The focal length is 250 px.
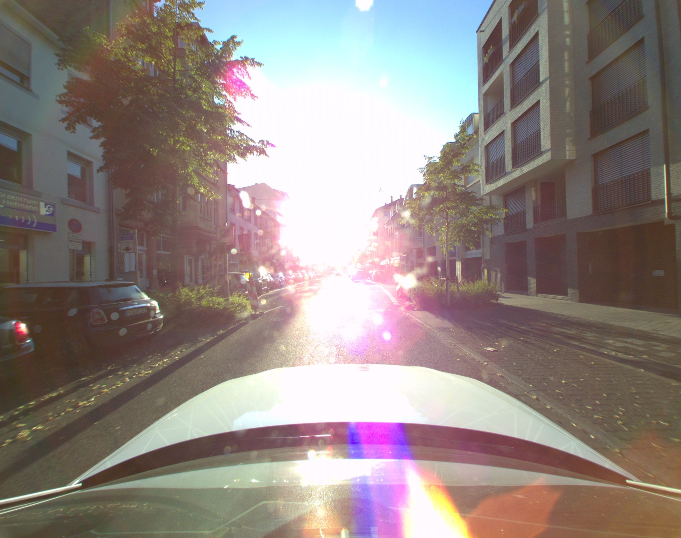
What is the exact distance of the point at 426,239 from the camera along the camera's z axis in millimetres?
27777

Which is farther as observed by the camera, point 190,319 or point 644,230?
point 644,230

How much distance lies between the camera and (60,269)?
957cm

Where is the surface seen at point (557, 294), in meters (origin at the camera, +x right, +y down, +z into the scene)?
(9.62, 1.22, 11.55)

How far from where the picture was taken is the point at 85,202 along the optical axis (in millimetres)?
10846

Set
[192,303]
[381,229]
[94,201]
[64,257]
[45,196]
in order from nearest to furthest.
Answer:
[192,303], [45,196], [64,257], [94,201], [381,229]

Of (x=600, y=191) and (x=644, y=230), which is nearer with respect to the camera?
(x=600, y=191)

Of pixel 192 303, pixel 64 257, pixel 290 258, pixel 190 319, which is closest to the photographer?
pixel 190 319

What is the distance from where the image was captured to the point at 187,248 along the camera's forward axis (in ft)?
54.9

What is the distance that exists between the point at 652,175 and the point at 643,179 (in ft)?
1.00

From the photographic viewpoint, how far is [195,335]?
6.50 m

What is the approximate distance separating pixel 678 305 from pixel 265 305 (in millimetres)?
13973

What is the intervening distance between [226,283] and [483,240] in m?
15.5

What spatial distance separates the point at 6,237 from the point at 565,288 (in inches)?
849

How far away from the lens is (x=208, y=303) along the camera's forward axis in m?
7.80

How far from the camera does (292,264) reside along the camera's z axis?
48749mm

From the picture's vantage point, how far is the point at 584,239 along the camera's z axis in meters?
10.3

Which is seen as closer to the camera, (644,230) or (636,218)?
(636,218)

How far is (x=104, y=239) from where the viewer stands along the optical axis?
1139 centimetres

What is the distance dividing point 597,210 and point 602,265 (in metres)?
2.39

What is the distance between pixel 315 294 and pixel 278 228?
30543 millimetres

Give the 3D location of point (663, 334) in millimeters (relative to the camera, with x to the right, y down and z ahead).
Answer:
(6802, 1408, 5445)

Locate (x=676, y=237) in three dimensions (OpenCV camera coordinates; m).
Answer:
(9.40, -0.83, 7.23)
